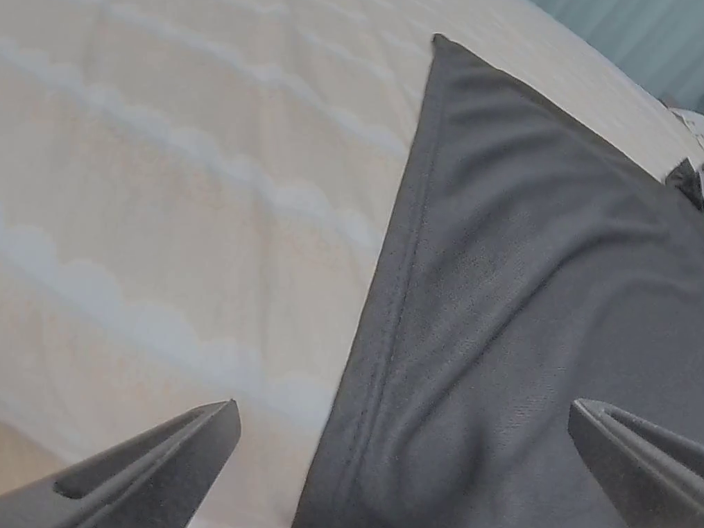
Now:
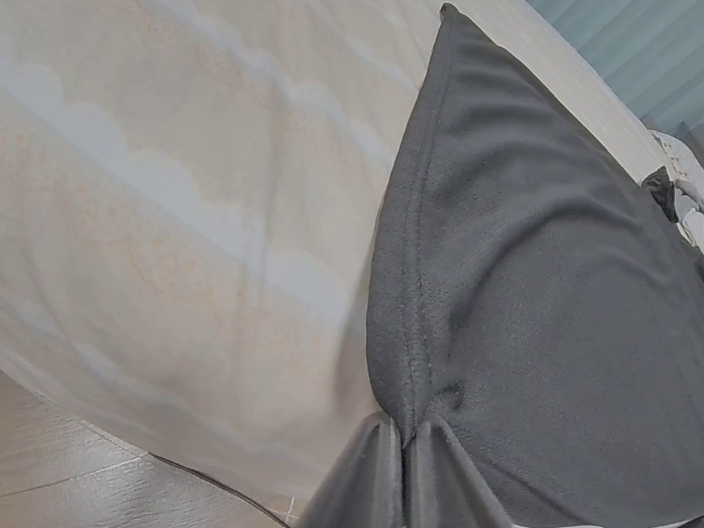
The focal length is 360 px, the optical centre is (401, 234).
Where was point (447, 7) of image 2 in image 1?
[437, 39]
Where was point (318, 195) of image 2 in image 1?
[310, 309]
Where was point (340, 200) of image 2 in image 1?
[332, 309]
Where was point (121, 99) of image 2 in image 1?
[110, 250]
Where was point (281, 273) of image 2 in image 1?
[281, 397]
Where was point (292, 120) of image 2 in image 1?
[277, 230]
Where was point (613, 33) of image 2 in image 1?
[619, 15]
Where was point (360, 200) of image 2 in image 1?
[353, 303]
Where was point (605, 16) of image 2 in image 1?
[609, 0]
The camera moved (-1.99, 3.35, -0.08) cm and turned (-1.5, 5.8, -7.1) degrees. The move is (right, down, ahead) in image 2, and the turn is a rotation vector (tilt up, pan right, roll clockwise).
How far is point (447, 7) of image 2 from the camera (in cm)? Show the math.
In image 1: (437, 39)
Lens distortion: too large to triangulate
Depth by eye ≈ 33.5 cm
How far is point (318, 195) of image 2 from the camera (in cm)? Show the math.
In image 1: (310, 309)
Lens distortion: small
Without the rotation = (310, 309) rotated by (1.5, -5.8, 7.1) degrees = (262, 287)
Disparity in y = 287 - 195 = 92 px
Pixels from centre = 287 - 234 = 53 px
Depth = (focal length · move down - pixels from centre · move ahead) / disparity = (360 · 3.35 - 53 · (-0.08)) / 92 = (1206 - (-4.24)) / 92 = 1210.24 / 92 = 13.2 cm
